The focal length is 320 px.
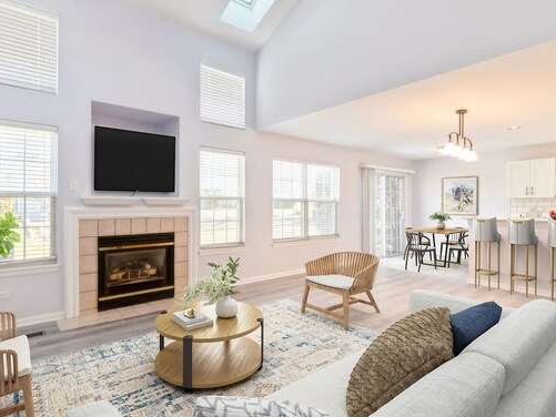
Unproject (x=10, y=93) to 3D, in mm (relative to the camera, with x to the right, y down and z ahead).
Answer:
(-2876, -1235, 3300)

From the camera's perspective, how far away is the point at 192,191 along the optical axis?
15.7 feet

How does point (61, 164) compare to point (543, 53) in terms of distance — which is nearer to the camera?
point (543, 53)

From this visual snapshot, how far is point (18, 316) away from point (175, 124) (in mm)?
3027

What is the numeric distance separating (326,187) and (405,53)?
11.8 ft

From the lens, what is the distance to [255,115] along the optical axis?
18.2 ft

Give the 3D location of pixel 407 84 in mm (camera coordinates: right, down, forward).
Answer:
(1404, -1349, 3546)

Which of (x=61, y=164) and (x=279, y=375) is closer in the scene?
(x=279, y=375)

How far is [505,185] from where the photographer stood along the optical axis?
737cm

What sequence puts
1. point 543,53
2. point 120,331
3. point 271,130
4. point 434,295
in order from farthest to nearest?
point 271,130 → point 120,331 → point 543,53 → point 434,295

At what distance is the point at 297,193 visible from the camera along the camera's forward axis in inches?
248

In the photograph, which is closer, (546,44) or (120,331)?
(546,44)

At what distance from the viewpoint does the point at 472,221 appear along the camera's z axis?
5.63 metres

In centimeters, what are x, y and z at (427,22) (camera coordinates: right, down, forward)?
(153, -191, 334)

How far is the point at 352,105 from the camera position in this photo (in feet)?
14.0

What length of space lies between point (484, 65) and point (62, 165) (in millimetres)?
4561

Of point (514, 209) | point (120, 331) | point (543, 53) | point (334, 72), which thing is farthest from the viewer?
point (514, 209)

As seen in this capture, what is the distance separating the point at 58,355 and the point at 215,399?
2.63m

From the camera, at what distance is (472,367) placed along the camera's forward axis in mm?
1135

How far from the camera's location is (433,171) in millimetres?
8679

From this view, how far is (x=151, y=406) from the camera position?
2.11m

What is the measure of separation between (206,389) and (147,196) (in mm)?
2897

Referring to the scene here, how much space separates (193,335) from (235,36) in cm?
455
